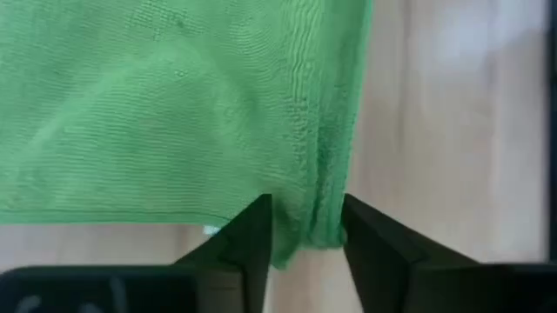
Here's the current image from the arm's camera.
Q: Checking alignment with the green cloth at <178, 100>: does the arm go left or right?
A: left
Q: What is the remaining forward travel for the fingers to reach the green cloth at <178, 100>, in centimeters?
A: 2.8 cm
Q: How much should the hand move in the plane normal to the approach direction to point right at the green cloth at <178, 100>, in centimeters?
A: 5.5 cm left and 3.7 cm up
